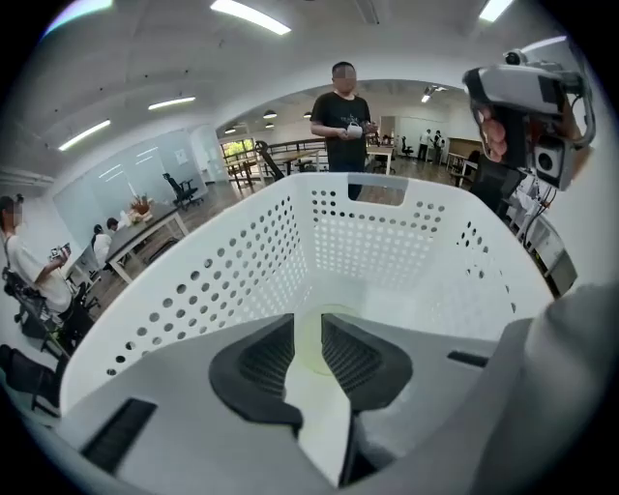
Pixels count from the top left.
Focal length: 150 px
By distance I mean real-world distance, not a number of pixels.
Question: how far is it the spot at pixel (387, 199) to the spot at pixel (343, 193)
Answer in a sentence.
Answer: The Euclidean distance from the spot at pixel (387, 199) to the spot at pixel (343, 193) measures 2.58 meters.

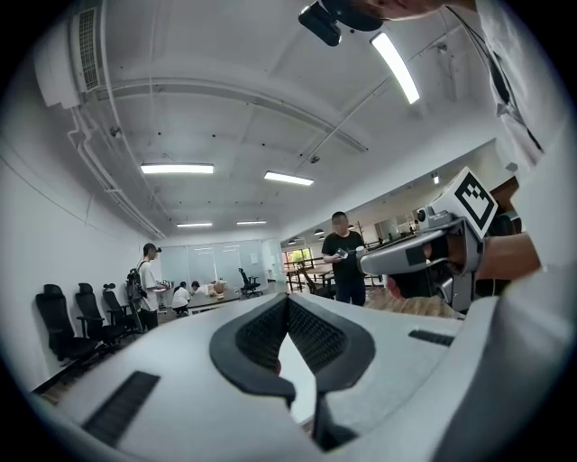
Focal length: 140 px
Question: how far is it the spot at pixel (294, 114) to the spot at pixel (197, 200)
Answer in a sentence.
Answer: The Euclidean distance from the spot at pixel (294, 114) to the spot at pixel (197, 200) measures 4.02 meters.

